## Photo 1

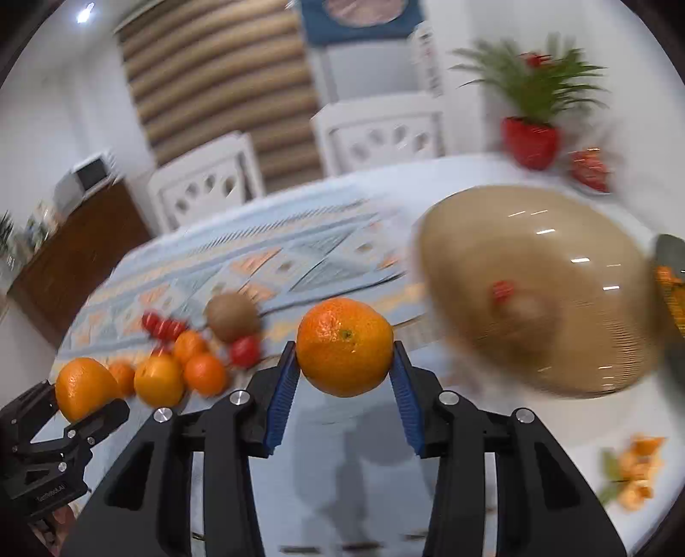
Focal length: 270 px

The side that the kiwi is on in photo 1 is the left.
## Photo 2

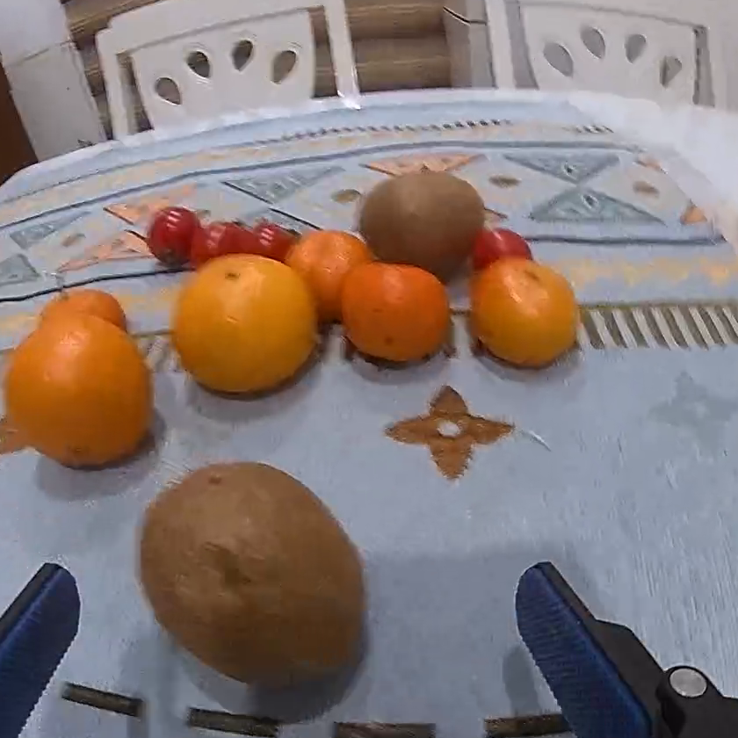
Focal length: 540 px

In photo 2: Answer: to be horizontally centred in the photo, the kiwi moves right.
